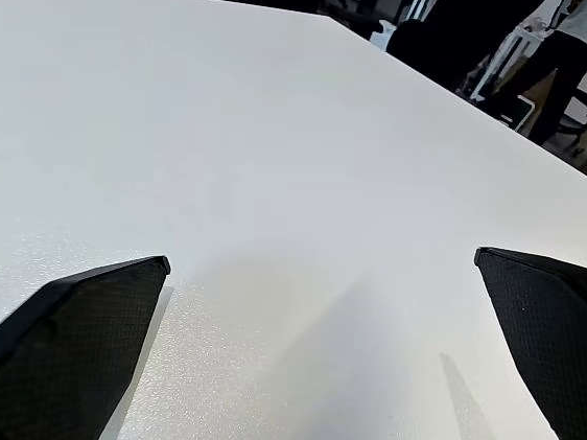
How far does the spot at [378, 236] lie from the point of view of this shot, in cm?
Around 17.0 centimeters
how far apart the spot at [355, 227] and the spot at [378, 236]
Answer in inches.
Around 0.5 inches
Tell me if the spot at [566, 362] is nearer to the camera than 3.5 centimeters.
No
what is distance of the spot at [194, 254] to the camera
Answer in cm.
Around 12.7 centimeters
